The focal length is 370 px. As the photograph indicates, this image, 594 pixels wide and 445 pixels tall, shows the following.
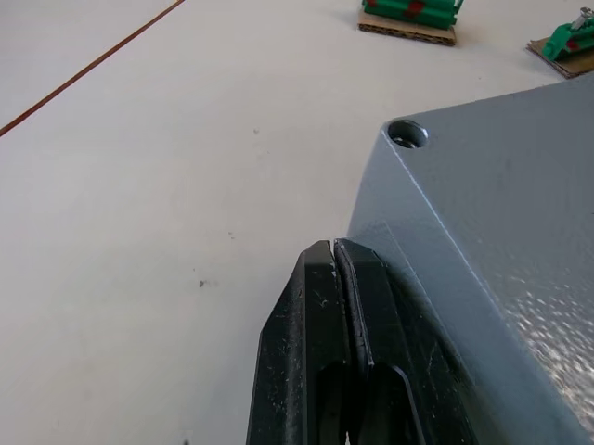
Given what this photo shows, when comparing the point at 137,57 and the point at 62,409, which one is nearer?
the point at 62,409

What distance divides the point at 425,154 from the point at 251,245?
0.060 meters

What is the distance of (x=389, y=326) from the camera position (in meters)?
0.066

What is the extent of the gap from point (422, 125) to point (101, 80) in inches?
5.35

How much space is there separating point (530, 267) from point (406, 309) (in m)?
0.023

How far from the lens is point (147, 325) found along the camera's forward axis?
0.321ft

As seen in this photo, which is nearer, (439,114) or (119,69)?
(439,114)

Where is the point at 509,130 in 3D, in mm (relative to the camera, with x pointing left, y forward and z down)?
(-45, 78, -20)

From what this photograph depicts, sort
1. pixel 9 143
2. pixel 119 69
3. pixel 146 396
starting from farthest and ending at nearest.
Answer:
pixel 119 69, pixel 9 143, pixel 146 396

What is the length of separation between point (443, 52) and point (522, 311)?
165 mm

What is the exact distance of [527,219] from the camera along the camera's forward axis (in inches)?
2.59

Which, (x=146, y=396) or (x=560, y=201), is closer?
(x=560, y=201)

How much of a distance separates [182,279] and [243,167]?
46mm

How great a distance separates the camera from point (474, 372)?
0.063 metres

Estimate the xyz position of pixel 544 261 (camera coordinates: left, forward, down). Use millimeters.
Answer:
(-42, 61, 7)

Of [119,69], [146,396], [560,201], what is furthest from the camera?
[119,69]

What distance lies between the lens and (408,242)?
0.074 meters

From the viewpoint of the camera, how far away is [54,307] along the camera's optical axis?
0.323 ft

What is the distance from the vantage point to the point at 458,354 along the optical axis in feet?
0.216

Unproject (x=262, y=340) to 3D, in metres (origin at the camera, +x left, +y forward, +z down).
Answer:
(0.006, 0.064, 0.021)

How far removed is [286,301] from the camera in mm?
74

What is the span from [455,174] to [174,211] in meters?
0.085

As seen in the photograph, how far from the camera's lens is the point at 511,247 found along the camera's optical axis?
6.3 centimetres
